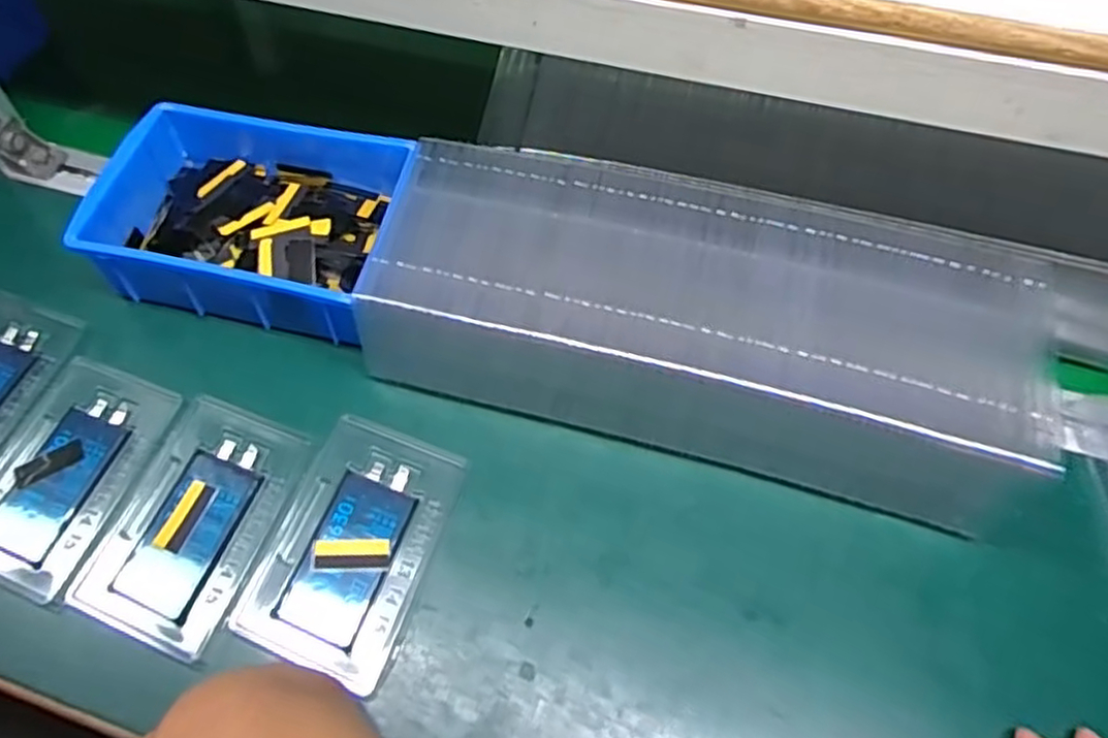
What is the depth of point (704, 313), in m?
0.394
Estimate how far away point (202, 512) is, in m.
0.419
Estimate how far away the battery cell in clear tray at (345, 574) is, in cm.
41.2
